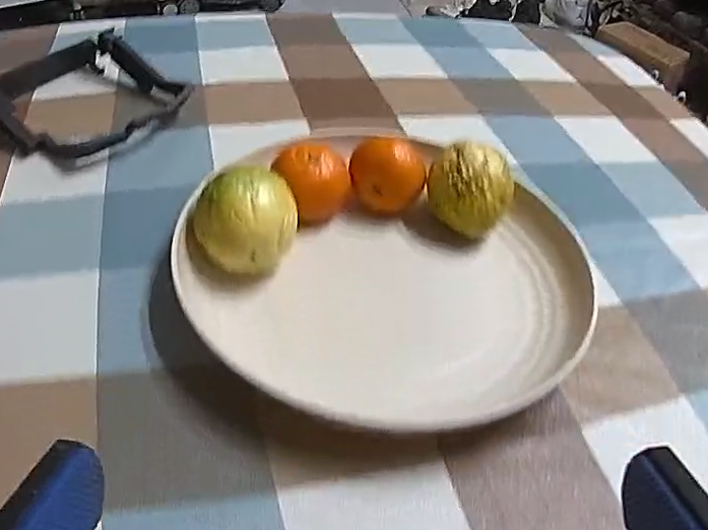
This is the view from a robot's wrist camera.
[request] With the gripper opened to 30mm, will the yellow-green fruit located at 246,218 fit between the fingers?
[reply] No.
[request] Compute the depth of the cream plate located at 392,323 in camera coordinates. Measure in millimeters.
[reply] 282mm.
